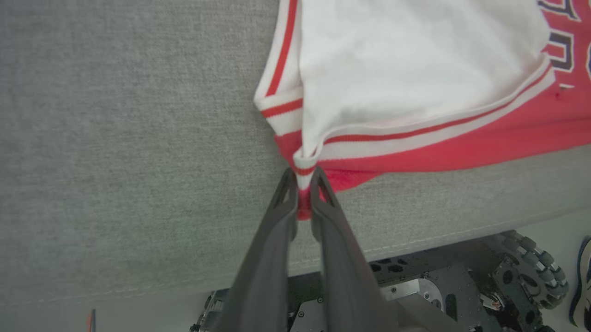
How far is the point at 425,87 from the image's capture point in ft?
0.381

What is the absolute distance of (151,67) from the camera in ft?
0.313

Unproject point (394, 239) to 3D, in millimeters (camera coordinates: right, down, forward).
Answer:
(61, 50, 136)

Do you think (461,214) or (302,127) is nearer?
(302,127)

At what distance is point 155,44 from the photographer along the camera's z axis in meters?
0.095

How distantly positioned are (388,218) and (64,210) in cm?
16.4

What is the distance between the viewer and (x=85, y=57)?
9.1 cm

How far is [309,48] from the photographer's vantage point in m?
0.102

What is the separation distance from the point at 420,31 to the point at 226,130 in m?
0.111

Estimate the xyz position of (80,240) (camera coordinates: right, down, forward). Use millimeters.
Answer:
(-100, 38, 100)

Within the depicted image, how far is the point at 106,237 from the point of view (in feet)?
0.334

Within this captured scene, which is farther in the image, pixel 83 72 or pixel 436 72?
pixel 436 72

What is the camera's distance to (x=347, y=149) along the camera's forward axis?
11.2 cm

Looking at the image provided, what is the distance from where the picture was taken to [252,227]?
114mm

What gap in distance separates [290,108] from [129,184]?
8.1cm

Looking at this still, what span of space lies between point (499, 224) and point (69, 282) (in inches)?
10.11

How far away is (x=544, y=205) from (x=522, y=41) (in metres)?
0.116

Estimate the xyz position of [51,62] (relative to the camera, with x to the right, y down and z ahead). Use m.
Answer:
(-0.102, -0.040, 0.088)

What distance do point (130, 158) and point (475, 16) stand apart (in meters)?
0.189

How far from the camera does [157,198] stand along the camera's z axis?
0.340ft

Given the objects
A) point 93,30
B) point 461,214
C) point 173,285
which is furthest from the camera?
point 461,214

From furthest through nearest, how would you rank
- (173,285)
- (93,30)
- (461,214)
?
(461,214)
(173,285)
(93,30)
